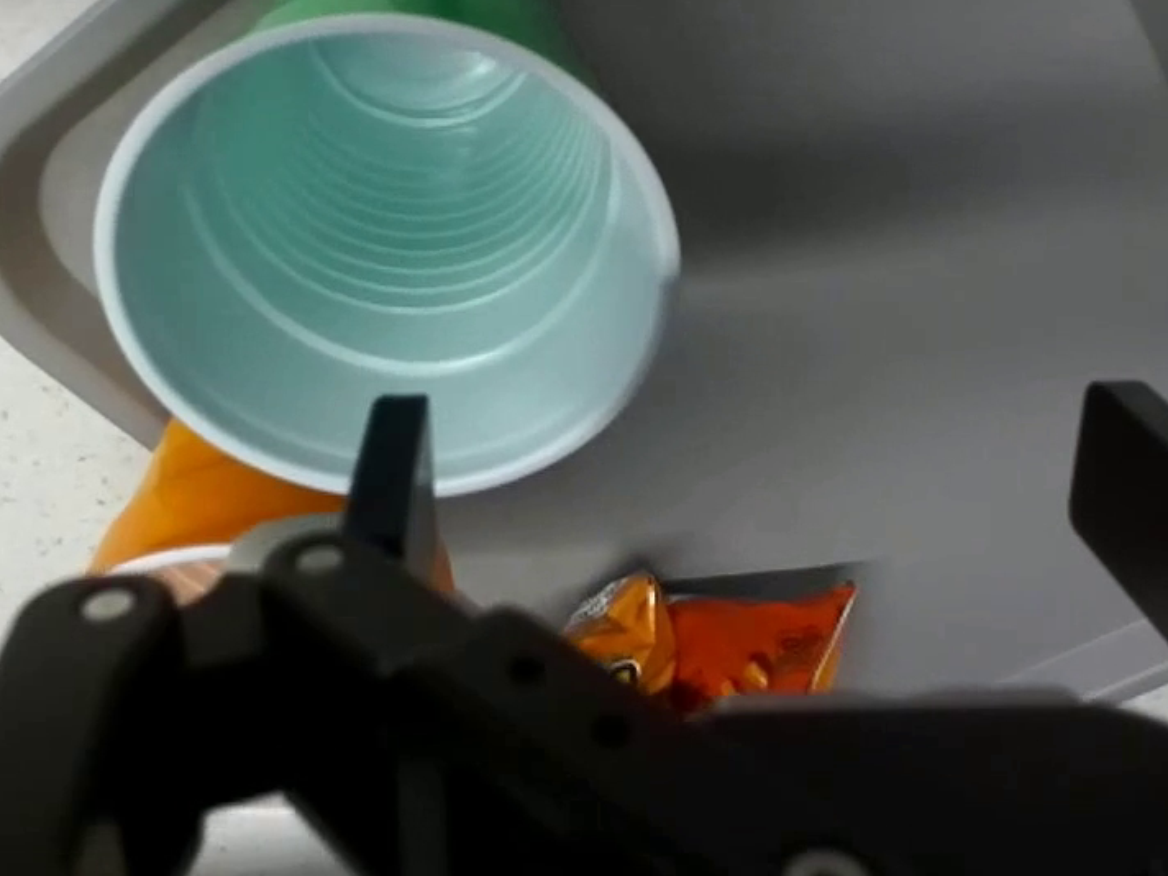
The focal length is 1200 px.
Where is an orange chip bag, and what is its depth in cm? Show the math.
Position in the image: (617, 629)
Edges: (594, 595), (674, 658)
Apparent span = sqrt((674 - 594)^2 + (658 - 595)^2) = 102 px
Real span ≈ 3.3 cm
Distance from the camera = focal length * real span / apparent span = 1200 * 3.3 / 102 = 38.8 cm
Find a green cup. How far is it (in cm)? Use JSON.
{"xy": [383, 210], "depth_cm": 26.3}
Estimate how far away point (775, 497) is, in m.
0.39
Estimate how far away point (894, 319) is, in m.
0.35
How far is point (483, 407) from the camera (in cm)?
22.3
